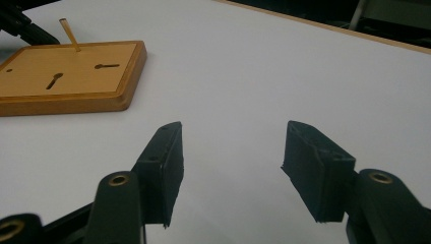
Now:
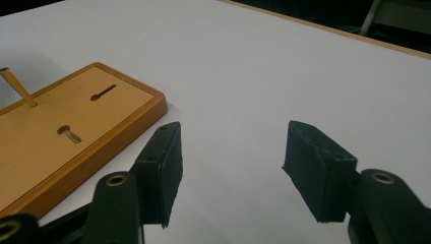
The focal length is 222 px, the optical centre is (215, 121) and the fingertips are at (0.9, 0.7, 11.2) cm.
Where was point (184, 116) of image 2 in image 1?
[182, 112]
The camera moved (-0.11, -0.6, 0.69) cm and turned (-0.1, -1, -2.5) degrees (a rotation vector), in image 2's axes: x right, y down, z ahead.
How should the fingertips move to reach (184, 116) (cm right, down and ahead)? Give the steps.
Same point in image 1: (182, 112)
Lens distortion: small
With the camera's turn undone = (182, 112) rotated by (0.1, 1, 2.5) degrees = (186, 110)
Parallax in y = 110 - 116 = -6 px, too small to triangulate
Depth by eye: about 23.1 cm
Right of the camera = (x - centre x) * depth / focal length = (184 - 215) * 23.1 / 222 = -3.2 cm
Down from the camera = (y - centre y) * depth / focal length = (116 - 121) * 23.1 / 222 = -0.5 cm
From the fingertips = (right, down, depth) - fingertips = (-3.2, -0.5, 23.1) - (0.9, 0.7, 11.2) = (-4.1, -1.2, 11.9) cm
Between the fingers? no
